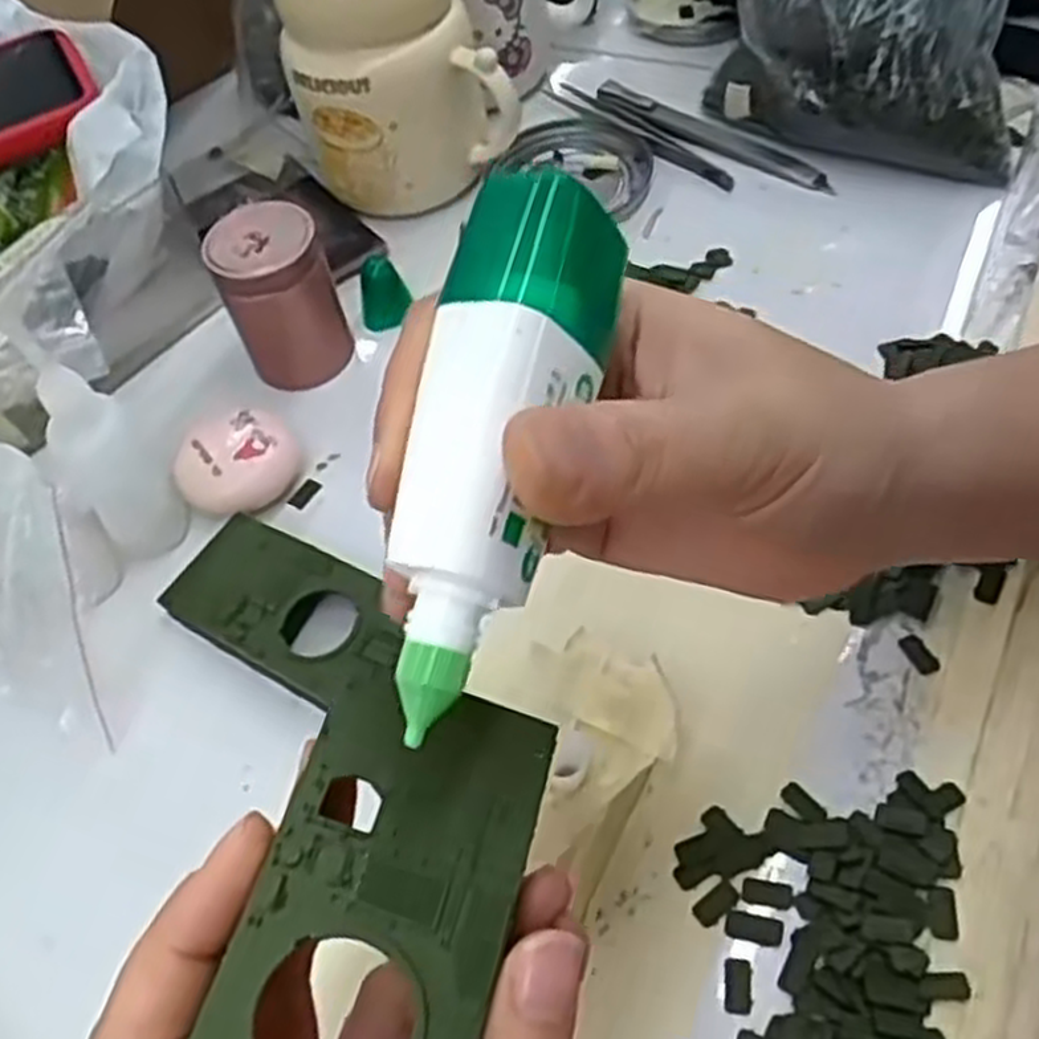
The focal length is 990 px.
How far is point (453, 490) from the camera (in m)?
0.161
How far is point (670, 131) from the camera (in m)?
0.480
